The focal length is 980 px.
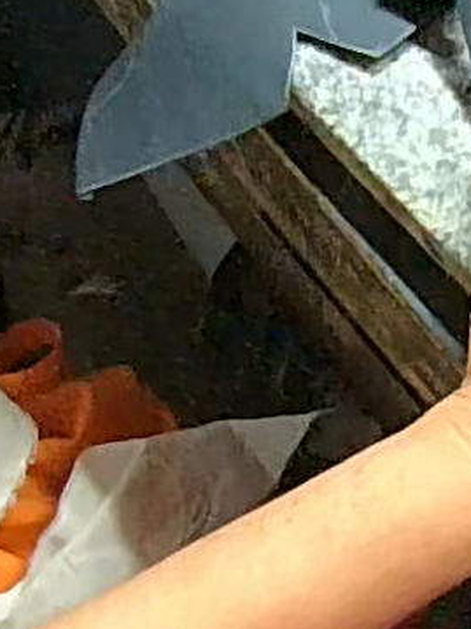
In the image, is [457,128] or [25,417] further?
[25,417]

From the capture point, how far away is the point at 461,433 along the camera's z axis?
0.296 meters

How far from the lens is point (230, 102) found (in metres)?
0.365

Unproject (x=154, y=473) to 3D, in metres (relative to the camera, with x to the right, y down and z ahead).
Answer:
(-0.044, 0.089, 0.556)

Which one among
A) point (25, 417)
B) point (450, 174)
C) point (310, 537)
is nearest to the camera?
point (310, 537)

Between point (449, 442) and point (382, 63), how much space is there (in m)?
0.150

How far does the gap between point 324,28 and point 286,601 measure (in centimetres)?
20.8

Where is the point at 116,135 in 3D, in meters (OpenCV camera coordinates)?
(-0.045, -0.067, 0.369)

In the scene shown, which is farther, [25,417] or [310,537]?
[25,417]

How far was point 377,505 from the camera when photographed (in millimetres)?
294

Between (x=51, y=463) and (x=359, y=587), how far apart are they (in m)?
0.308

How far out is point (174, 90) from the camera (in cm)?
36.9

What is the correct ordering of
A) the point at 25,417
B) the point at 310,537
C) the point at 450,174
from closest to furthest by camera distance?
the point at 310,537 → the point at 450,174 → the point at 25,417

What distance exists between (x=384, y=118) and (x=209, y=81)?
0.068m

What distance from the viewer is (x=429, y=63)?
36.0 centimetres

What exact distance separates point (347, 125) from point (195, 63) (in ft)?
0.211

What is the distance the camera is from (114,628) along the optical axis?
303 mm

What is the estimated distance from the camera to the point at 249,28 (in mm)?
370

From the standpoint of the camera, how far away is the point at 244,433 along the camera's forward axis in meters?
0.610

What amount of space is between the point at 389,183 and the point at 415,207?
13mm

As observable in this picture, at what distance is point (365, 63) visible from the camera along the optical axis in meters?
0.363

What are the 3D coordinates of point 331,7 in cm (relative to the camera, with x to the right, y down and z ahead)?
(3.7, -11.8, 36.7)

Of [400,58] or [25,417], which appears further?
[25,417]
